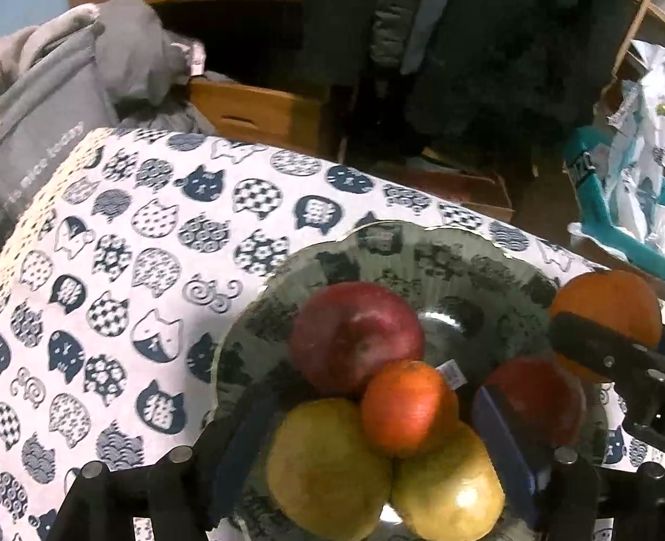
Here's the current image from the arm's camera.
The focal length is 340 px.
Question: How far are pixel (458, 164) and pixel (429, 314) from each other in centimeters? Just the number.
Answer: 56.7

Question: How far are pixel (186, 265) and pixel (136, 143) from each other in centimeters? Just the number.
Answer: 15.5

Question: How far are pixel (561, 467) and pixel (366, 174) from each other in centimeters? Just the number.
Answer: 26.2

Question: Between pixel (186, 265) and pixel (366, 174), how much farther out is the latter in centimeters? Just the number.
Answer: 4.4

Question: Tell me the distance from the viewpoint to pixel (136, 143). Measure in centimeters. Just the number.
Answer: 27.7

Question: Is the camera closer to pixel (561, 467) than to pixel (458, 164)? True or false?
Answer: true

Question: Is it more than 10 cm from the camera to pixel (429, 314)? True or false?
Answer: true

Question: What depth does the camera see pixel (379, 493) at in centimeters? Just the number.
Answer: 13.3

